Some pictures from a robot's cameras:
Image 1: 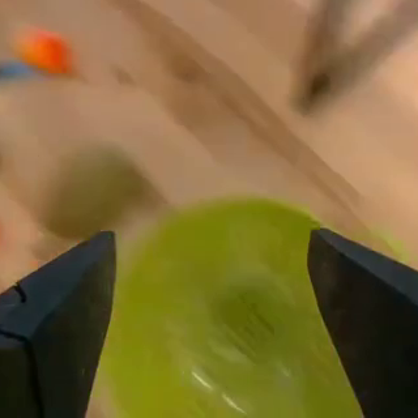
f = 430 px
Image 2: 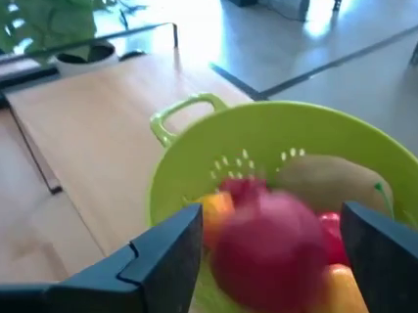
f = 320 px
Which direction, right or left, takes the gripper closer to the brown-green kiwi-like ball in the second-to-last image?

Left.

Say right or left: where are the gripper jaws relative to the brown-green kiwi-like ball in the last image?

Left.

